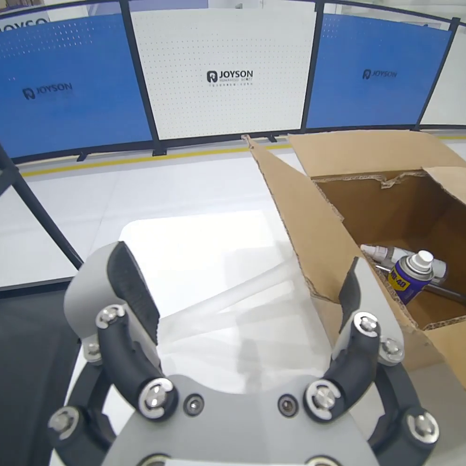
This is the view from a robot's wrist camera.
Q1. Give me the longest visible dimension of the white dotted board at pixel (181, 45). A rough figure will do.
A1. 1431 millimeters.

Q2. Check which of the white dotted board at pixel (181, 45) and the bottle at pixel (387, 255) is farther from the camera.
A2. The white dotted board.

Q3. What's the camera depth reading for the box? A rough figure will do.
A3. 352 millimeters.

